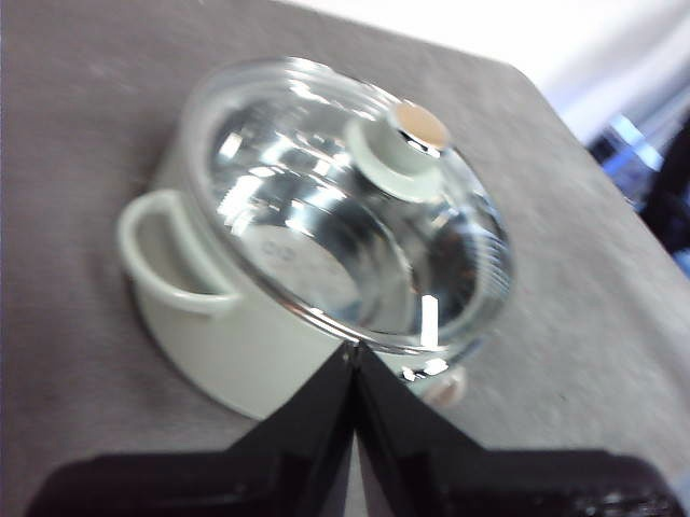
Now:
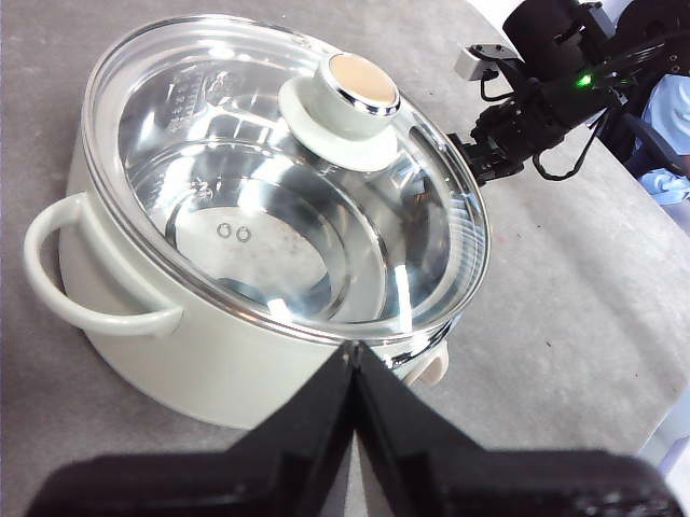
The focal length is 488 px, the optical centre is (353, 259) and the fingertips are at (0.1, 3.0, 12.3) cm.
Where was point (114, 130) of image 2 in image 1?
[206, 143]
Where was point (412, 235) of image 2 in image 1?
[439, 269]
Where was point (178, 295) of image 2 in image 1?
[238, 284]
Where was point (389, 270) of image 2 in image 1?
[416, 297]
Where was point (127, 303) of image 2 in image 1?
[193, 285]
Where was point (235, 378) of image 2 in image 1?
[272, 367]
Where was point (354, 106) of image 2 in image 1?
[410, 144]
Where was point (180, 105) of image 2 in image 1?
[260, 130]
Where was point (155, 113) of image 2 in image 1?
[238, 134]
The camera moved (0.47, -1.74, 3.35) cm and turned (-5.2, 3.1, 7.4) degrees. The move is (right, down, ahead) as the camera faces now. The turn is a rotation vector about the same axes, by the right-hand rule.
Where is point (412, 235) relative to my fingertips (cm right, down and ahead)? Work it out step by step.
Same point in image 1: (439, 269)
Lens distortion: small
Without the rotation = (439, 269) rotated by (5.2, -3.1, -7.4) degrees = (410, 215)
Shift in y = 215 - 235 = -20 px
Pixels from centre = 215 - 259 = -44 px
Depth = (focal length * move down - pixels from centre * move ahead) / shift = (488 * (-1.74) - (-44) * 3.35) / (-20) = (-849.12 - (-147.4)) / (-20) = -701.72 / (-20) = 35.1 cm
Right of the camera = (x - centre x) * depth / focal length = (412 - 353) * 35.1 / 488 = 4.2 cm
Down from the camera = (y - centre y) * depth / focal length = (235 - 259) * 35.1 / 488 = -1.7 cm
From the fingertips = (right, down, depth) - fingertips = (4.2, -1.7, 35.1) - (0.1, 3.0, 12.3) = (4.1, -4.7, 22.8) cm
Between the fingers? no
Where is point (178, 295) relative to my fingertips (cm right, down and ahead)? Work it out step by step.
Same point in image 1: (238, 284)
Lens distortion: small
Without the rotation = (238, 284) rotated by (5.2, -3.1, -7.4) degrees = (211, 256)
Shift in y = 256 - 295 = -39 px
Pixels from centre = 256 - 259 = -3 px
Depth = (focal length * move down - pixels from centre * move ahead) / shift = (488 * (-1.74) - (-3) * 3.35) / (-39) = (-849.12 - (-10.05)) / (-39) = -839.07 / (-39) = 21.5 cm
Right of the camera = (x - centre x) * depth / focal length = (178 - 353) * 21.5 / 488 = -7.7 cm
Down from the camera = (y - centre y) * depth / focal length = (295 - 259) * 21.5 / 488 = 1.6 cm
From the fingertips = (right, down, depth) - fingertips = (-7.7, 1.6, 21.5) - (0.1, 3.0, 12.3) = (-7.8, -1.4, 9.2) cm
Between the fingers? no
